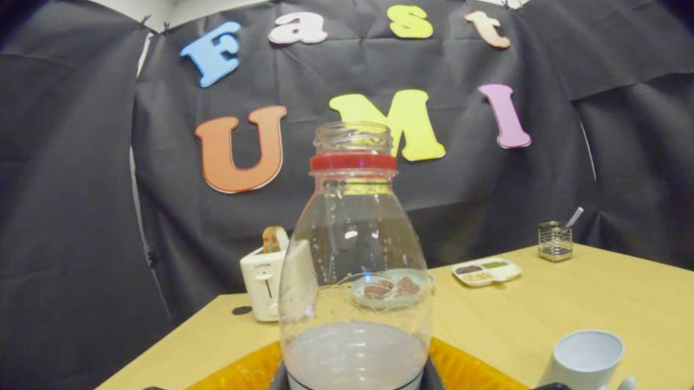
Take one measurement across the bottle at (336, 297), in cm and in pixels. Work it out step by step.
Real size ≈ 5.7 cm
Edge pixels: (280, 295), (432, 303)
Size in pixels = √((432 - 280)² + (303 - 295)²) = 152 px
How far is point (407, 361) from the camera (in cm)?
9.4
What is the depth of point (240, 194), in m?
0.798
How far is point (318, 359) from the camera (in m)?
0.091
